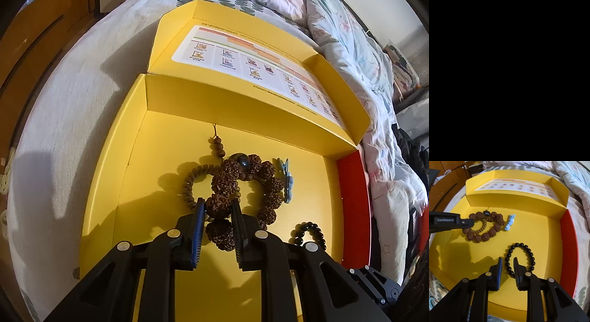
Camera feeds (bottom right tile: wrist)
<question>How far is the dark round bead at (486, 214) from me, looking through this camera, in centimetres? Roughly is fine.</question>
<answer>Approximately 18 cm.</answer>
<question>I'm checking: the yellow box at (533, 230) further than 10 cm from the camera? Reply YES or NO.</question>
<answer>YES</answer>
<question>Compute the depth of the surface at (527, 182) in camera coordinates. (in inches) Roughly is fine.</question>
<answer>Its depth is about 10 in.</answer>
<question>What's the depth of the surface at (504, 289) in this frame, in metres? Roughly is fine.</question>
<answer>I'd estimate 0.13 m.</answer>
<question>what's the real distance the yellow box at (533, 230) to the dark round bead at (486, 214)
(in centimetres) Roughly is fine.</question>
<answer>Around 12 cm.</answer>
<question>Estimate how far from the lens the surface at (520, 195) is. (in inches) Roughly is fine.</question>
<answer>7 in or so.</answer>
